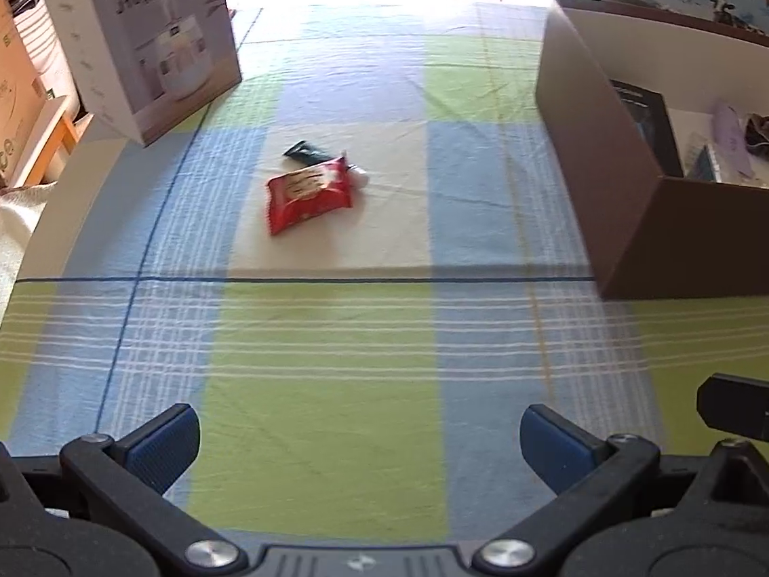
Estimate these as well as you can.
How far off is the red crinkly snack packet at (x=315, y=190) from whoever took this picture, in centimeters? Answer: Looks like 36 centimeters.
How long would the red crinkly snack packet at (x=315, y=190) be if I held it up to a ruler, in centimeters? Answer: Looks like 7 centimeters.
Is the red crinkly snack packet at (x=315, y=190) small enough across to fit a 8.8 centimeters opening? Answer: yes
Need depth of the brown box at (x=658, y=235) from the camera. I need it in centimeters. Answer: It's about 27 centimeters away.
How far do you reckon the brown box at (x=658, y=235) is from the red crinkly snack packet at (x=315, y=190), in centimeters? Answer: roughly 24 centimeters
